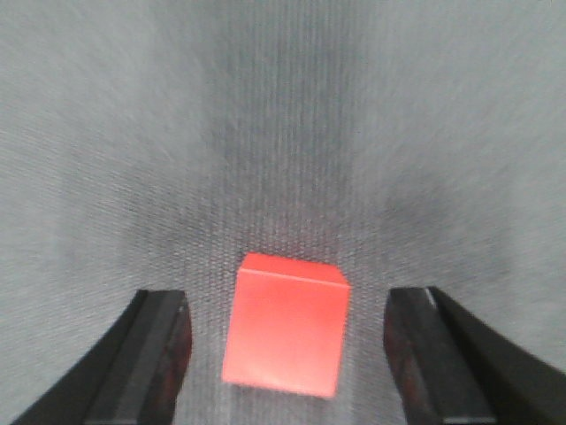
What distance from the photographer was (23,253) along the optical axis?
146 millimetres

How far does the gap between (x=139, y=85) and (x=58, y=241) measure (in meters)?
0.058

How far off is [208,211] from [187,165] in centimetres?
1.7

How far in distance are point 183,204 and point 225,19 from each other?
0.063 meters

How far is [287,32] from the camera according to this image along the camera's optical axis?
146mm

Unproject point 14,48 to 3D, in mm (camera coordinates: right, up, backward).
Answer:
(-88, 48, -145)

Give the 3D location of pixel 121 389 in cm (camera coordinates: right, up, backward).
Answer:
(-2.8, -3.4, -7.7)

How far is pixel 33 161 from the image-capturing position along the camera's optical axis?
0.145 metres

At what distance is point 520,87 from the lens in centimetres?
14.7

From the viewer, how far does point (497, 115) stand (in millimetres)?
147

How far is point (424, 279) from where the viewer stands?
0.148 m

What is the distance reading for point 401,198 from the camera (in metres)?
0.147

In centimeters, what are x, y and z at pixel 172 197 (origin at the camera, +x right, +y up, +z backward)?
(-3.7, 0.0, -14.7)

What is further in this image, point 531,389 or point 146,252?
point 146,252

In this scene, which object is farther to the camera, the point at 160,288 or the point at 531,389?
the point at 160,288

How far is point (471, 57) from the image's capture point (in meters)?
0.147

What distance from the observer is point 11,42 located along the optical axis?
0.145 metres

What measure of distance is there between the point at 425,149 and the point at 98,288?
118mm

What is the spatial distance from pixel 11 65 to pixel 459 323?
0.502 feet

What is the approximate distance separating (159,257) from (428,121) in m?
0.100
